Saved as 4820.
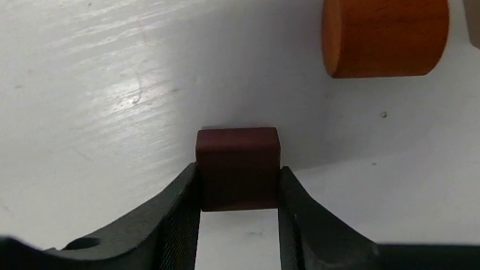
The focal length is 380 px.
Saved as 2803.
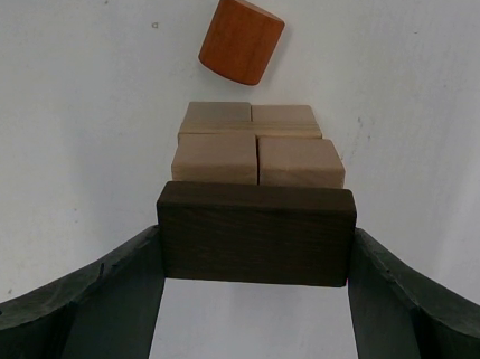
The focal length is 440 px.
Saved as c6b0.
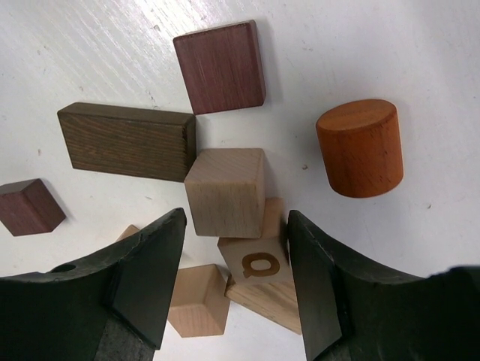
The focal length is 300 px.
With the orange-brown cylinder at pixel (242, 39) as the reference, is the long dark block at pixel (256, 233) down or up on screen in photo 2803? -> down
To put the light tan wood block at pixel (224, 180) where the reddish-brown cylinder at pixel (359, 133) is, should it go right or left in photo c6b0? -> right
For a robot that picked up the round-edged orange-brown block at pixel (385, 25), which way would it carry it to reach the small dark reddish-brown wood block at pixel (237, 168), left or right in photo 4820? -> left
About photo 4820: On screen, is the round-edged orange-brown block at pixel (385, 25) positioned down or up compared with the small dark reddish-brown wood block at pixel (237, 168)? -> up
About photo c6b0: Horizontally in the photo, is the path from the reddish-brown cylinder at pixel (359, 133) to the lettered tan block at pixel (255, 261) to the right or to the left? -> left
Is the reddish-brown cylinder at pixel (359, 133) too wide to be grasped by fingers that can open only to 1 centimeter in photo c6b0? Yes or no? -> Yes
